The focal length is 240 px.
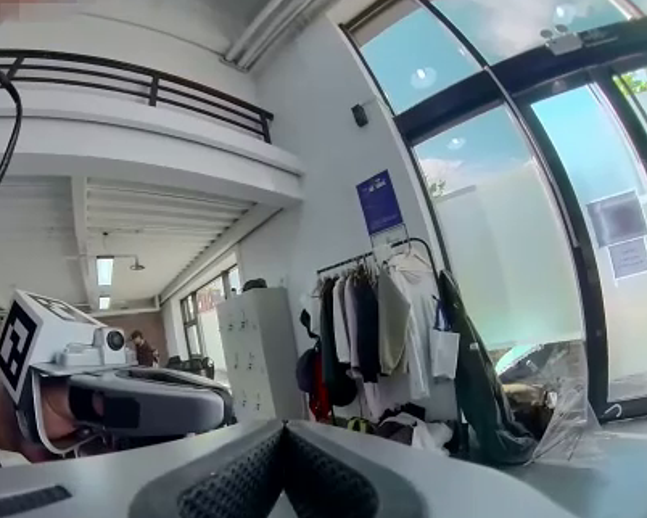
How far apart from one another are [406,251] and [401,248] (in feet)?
0.198

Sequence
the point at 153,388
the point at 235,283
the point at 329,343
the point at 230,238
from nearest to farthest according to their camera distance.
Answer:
the point at 153,388, the point at 329,343, the point at 230,238, the point at 235,283

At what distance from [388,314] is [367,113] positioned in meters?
1.814

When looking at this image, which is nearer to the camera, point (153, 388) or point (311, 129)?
point (153, 388)

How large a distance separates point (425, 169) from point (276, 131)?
1850 mm

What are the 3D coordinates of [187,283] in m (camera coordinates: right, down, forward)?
(-2.779, 0.444, 4.534)

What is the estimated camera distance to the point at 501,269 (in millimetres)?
1789

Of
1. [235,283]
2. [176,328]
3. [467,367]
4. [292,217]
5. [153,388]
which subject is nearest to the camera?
[153,388]

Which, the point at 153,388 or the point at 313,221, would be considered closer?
the point at 153,388

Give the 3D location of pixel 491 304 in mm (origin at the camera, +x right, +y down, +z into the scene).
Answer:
(1368, 318, 1804)

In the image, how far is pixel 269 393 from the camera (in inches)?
84.51

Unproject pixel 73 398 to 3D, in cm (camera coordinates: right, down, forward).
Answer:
(-15.8, 8.2, 9.0)

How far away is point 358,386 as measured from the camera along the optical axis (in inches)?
75.60

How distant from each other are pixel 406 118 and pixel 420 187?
2.350 ft

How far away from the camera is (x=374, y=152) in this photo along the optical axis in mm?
2117

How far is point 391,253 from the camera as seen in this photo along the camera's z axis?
5.654 ft

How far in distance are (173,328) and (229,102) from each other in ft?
15.308

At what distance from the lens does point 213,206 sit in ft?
9.068

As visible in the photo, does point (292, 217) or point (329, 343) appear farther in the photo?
point (292, 217)

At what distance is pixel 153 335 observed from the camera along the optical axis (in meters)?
4.803

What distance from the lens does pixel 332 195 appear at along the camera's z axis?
2371 mm

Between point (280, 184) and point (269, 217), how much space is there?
2.072 ft

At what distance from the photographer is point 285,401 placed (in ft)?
7.236
